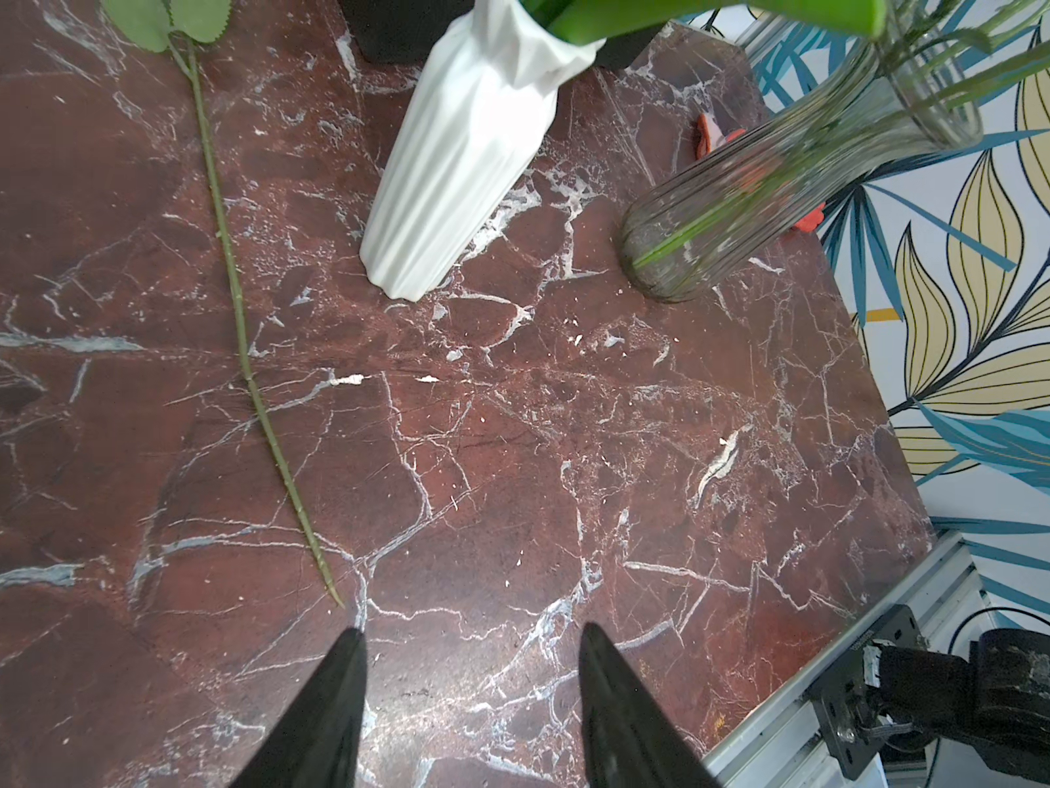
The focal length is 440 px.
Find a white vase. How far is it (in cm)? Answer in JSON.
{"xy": [500, 67], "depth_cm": 16.6}
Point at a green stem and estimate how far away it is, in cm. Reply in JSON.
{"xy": [189, 67], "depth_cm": 28.3}
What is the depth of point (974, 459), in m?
0.574
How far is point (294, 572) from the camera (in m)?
0.240
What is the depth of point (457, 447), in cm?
30.1
